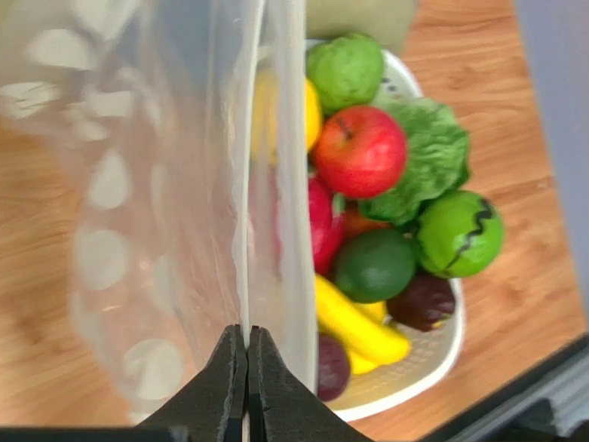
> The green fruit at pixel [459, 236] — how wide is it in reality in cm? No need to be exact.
8 cm
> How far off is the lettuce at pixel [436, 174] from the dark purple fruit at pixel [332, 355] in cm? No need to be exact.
19 cm
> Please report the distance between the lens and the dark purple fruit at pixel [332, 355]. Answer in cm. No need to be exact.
42 cm
